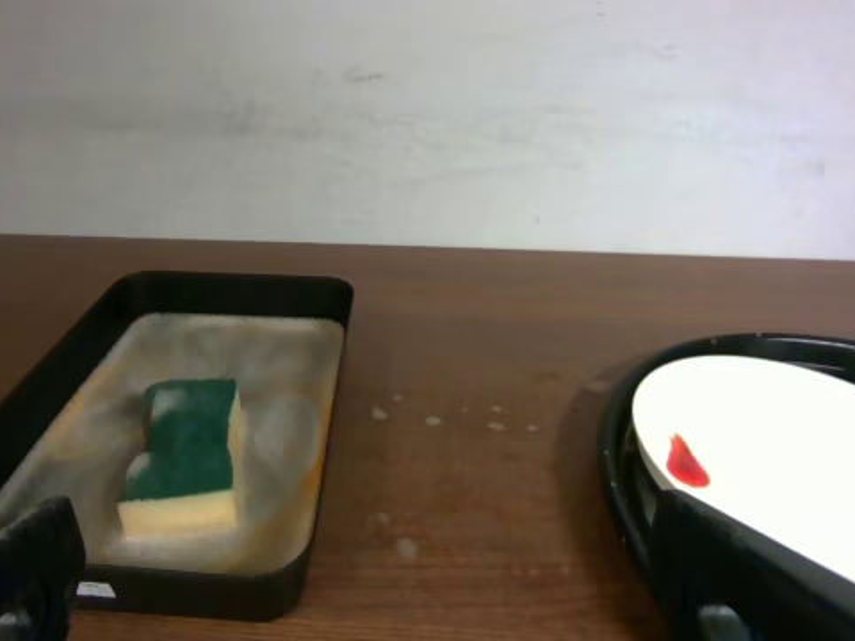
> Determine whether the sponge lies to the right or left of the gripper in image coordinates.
Left
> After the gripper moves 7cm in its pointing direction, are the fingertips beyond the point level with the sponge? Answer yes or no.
No
